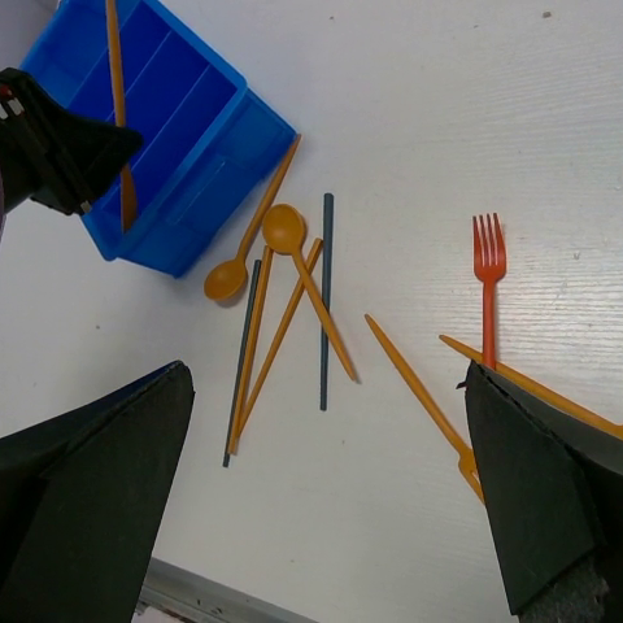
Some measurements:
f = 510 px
Would the gripper still be short of the dark blue stick at (255,273) after advancing 500 mm in the direction it points? Return JSON.

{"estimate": false}

If I wanted my jaws lined up with the dark blue stick at (255,273), how far would I slide sideways, in millimetres? Return JSON. Count right as positive.

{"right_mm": -82}

Along the tool's pointing axis, how far past the tip is the orange fork at (488,243), in millimetres? Return JSON.

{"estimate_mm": 198}

Give the lateral move that would center the gripper on the orange fork at (488,243). Report lengths in millimetres. Return JSON. Use signs: + is right.

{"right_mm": 107}

